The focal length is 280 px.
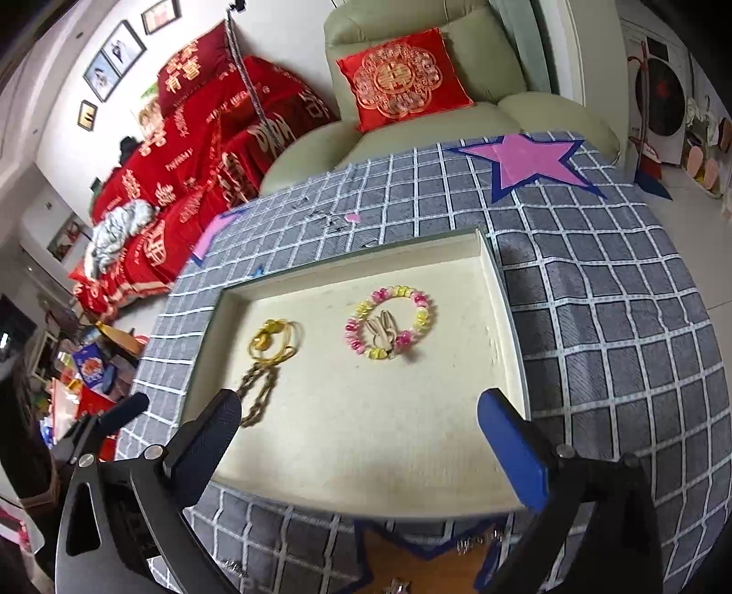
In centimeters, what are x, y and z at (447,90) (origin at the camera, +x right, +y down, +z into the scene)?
(28.7, -71.5, 66.2)

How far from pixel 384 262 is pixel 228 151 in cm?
86.6

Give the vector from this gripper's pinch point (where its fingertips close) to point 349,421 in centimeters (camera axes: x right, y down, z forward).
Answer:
(-0.8, 4.5, 7.1)

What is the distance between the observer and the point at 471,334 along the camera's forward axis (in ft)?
0.663

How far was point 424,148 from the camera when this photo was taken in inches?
15.28

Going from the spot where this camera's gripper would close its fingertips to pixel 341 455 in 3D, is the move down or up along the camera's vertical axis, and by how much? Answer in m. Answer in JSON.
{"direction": "down", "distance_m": 0.068}

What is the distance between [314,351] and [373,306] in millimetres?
66

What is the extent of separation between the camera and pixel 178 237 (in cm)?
112.4

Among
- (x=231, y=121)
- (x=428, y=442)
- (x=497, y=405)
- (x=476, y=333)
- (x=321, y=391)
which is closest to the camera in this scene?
(x=497, y=405)

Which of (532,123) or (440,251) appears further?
(532,123)

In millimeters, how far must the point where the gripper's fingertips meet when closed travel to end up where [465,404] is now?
90

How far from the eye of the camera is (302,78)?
1.167 meters

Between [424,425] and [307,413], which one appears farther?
[307,413]

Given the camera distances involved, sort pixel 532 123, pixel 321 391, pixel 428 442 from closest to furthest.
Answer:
pixel 428 442, pixel 321 391, pixel 532 123

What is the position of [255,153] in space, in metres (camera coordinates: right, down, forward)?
(-0.351, -0.542, 0.804)

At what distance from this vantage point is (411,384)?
0.199 meters

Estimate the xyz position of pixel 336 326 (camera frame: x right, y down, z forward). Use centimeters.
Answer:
(-1.9, 1.3, 25.3)

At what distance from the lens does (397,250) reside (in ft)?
0.801

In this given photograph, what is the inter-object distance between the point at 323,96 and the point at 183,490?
69.67 inches

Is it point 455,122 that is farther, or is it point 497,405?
point 455,122

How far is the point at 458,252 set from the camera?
236mm

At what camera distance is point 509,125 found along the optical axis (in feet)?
1.725

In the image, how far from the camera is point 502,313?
0.182 m

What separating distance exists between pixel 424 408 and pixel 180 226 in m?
1.359

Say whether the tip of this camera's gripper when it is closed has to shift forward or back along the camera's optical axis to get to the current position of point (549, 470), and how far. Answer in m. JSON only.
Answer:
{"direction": "back", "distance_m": 0.075}

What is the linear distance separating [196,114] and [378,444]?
72.25 inches

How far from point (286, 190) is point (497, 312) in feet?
1.461
